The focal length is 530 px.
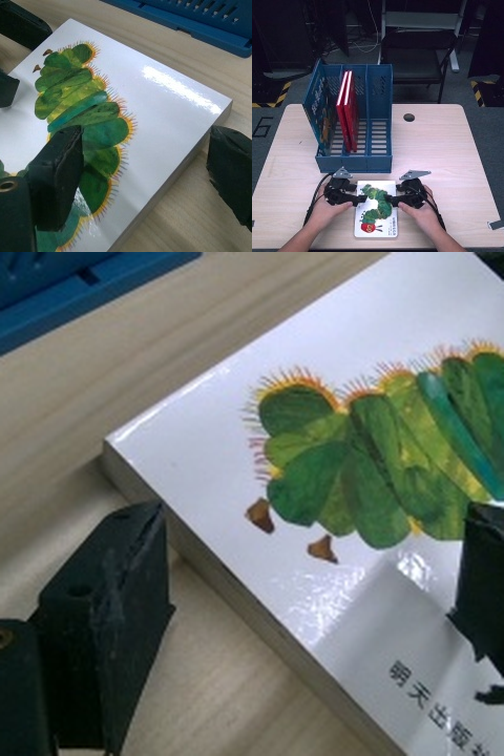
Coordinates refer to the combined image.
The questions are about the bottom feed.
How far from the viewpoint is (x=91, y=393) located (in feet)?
0.408

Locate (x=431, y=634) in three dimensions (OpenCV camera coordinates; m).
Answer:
(0.036, 0.026, 0.104)

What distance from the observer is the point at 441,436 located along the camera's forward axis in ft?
0.421

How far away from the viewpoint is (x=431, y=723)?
100 millimetres

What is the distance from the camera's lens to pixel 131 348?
0.435ft

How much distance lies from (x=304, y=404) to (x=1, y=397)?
0.066 m

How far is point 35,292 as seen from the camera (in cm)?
12.4

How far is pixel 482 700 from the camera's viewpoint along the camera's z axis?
10.2 cm

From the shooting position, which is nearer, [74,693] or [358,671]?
[74,693]

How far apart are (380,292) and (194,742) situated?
11.9 cm

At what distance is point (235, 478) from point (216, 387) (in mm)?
19

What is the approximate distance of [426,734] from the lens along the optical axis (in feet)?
0.325

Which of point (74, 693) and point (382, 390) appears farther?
point (382, 390)

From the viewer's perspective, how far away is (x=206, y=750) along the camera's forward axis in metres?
0.098

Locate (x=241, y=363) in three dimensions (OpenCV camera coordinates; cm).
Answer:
(-0.2, -2.9, 11.1)

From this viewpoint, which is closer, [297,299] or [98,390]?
[98,390]

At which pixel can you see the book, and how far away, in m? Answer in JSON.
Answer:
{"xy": [365, 541], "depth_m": 0.112}

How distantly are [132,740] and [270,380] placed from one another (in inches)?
2.95
